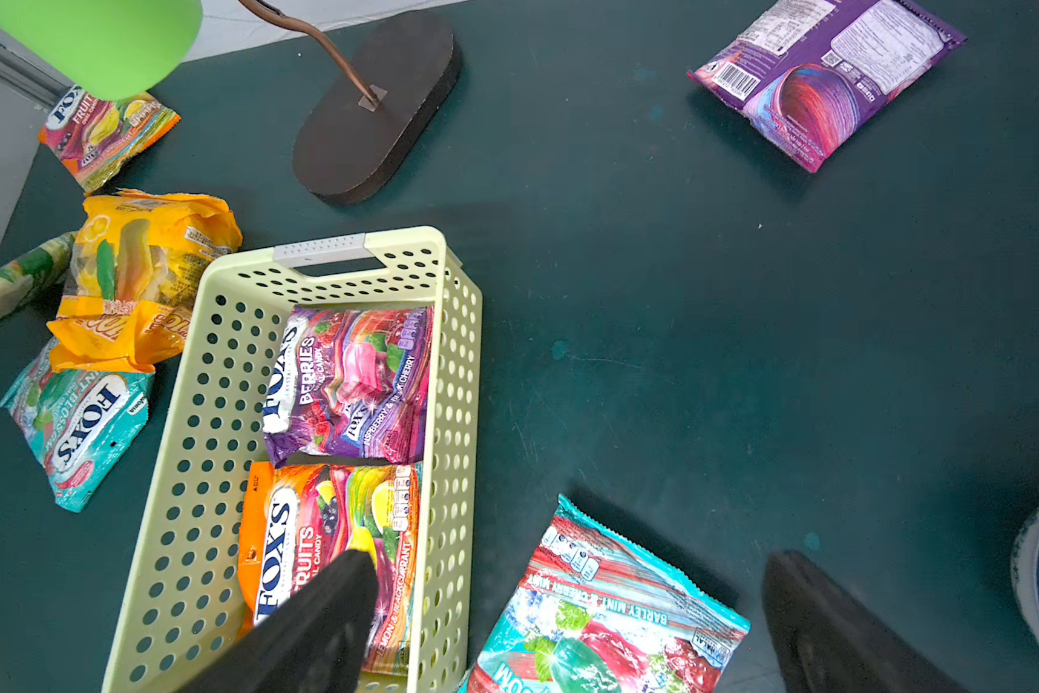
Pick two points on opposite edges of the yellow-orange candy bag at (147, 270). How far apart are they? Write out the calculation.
Physical size ≈ 16.8 cm
Opposite edges: (117, 371), (171, 194)
Apparent size = sqrt((171 - 117)^2 + (371 - 194)^2) = 185 px
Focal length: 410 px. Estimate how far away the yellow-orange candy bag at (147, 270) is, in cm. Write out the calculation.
Distance = focal length * physical size / apparent size = 410 * 16.8 / 185 = 37.2 cm
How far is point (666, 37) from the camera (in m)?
0.397
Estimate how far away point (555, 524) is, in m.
0.282
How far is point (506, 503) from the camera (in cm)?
30.9
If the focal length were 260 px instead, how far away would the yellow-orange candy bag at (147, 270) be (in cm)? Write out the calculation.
Distance = focal length * physical size / apparent size = 260 * 16.8 / 185 = 23.6 cm
